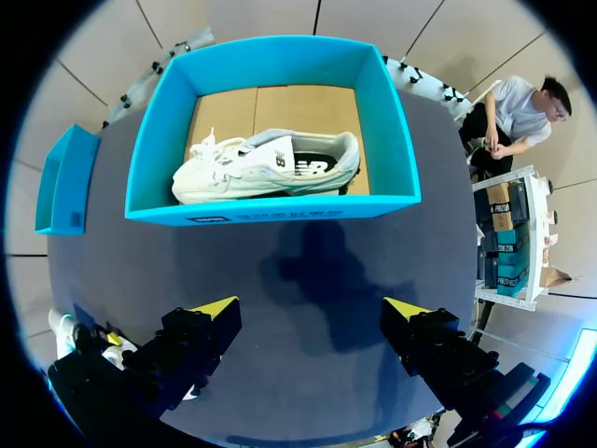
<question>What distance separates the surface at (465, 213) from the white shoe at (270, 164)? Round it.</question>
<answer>45 cm</answer>
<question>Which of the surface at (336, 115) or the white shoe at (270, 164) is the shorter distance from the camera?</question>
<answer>the white shoe at (270, 164)</answer>
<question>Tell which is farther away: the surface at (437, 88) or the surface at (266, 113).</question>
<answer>the surface at (437, 88)</answer>
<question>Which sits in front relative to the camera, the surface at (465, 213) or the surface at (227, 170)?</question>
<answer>the surface at (227, 170)</answer>
